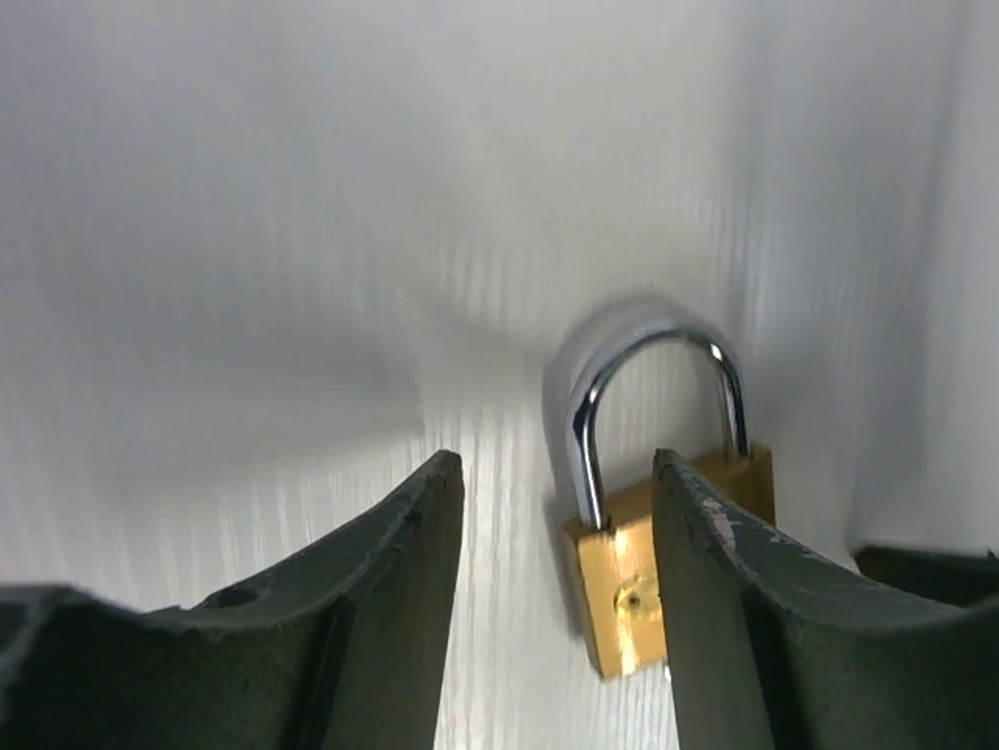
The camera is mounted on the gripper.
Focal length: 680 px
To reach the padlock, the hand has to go right.
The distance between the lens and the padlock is 18.0 centimeters.
